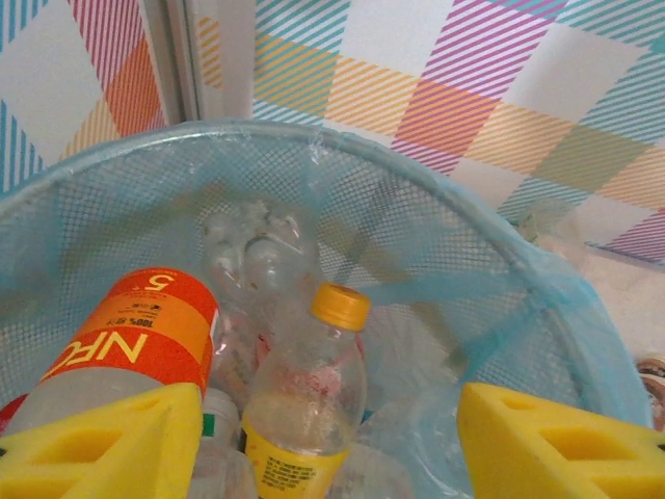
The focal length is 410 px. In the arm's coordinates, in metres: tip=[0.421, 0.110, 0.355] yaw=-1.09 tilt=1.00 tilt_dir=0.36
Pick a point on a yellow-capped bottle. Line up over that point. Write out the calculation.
Yellow-capped bottle: at (303, 411)
Going straight down, the gripper lands at: (281, 452)
Error right in the image ≈ 0.010 m
Error up in the image ≈ 0.019 m
Image right, in the arm's axes = (cos(yaw), sin(yaw)) = (cos(-1.09), sin(-1.09)) = (0.462, -0.887)
Image up, in the arm's axes = (-sin(yaw), cos(yaw)) = (0.887, 0.462)
Move = error right · image right + error up · image up = 0.010 · (0.462, -0.887) + 0.019 · (0.887, 0.462) = (0.021, 0.000) m
Goal = tip + move = (0.421, 0.110) + (0.021, 0.000) = (0.442, 0.110) m
Distance to move = √(0.021² + 0.000²) = 0.021 m
Already lined up (within 0.02 m)? 0.021 ≥ 0.02, so no
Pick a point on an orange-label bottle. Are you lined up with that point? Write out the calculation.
Orange-label bottle: at (151, 327)
Going straight down, the gripper lands at: (281, 452)
Error right in the image ≈ -0.057 m
Error up in the image ≈ 0.038 m
Image right, in the arm's axes = (cos(yaw), sin(yaw)) = (cos(-1.09), sin(-1.09)) = (0.462, -0.887)
Image up, in the arm's axes = (-sin(yaw), cos(yaw)) = (0.887, 0.462)
Move = error right · image right + error up · image up = -0.057 · (0.462, -0.887) + 0.038 · (0.887, 0.462) = (0.007, 0.068) m
Goal = tip + move = (0.421, 0.110) + (0.007, 0.068) = (0.428, 0.178) m
Distance to move = √(0.007² + 0.068²) = 0.068 m
Lined up (within 0.02 m)? 0.068 ≥ 0.02, so no
